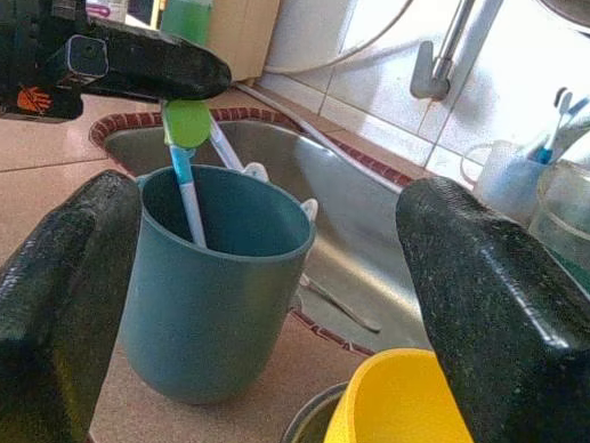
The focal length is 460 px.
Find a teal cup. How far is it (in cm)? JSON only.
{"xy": [212, 295], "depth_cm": 18.5}
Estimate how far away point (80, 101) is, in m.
0.179
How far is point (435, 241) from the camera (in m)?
0.084
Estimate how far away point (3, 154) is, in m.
0.400
